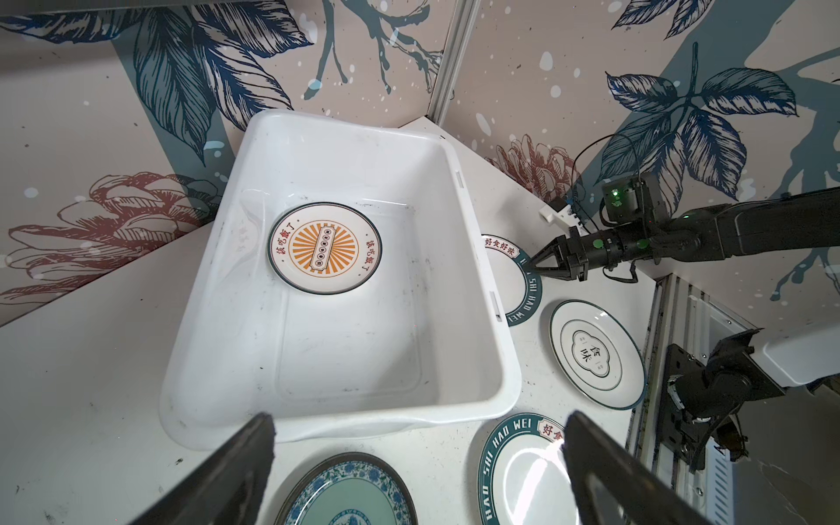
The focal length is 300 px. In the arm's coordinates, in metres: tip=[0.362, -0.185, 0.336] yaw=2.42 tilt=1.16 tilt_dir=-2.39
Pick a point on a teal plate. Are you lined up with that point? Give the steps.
Teal plate: pixel (351, 491)
Going straight down, the gripper lands at: (355, 490)
Error right in the picture: about -0.005 m
Error up in the picture: about 0.000 m
Picture right, in the arm's axes = (cos(yaw), sin(yaw)) = (cos(2.42), sin(2.42)) = (-0.751, 0.661)
Picture up, in the arm's axes = (-sin(yaw), cos(yaw)) = (-0.661, -0.751)
Move = error right * picture right + error up * picture up = -0.005 * (-0.751, 0.661) + 0.000 * (-0.661, -0.751) = (0.004, -0.003) m
Goal = tip + move = (0.362, -0.185) + (0.004, -0.003) = (0.366, -0.188) m
Distance to move = sqrt(0.004^2 + (-0.003)^2) = 0.005 m
Lined up (within 0.02 m)? 0.005 < 0.02, so yes
